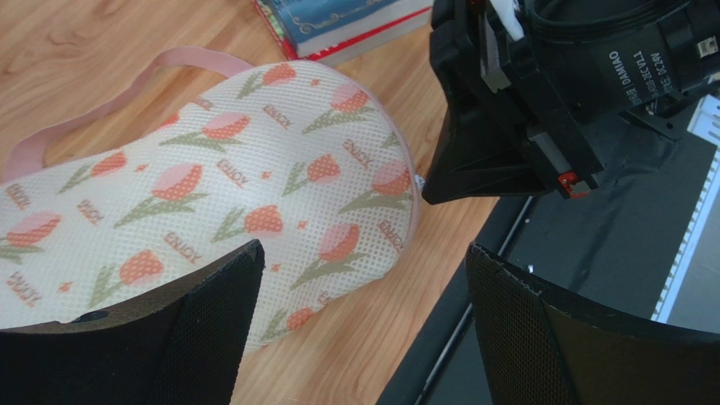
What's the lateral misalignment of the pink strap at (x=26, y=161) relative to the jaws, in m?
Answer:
Approximately 0.251 meters left.
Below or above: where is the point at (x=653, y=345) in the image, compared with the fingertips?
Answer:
In the image, the point at (x=653, y=345) is below the fingertips.
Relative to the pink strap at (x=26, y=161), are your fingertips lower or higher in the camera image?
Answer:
In the camera image, the fingertips appear lower than the pink strap at (x=26, y=161).
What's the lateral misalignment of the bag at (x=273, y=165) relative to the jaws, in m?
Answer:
Approximately 0.058 meters left.
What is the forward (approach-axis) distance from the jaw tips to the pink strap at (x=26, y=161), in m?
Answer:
0.114 meters along the approach axis.
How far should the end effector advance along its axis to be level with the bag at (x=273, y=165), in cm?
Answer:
8.8 centimeters forward.
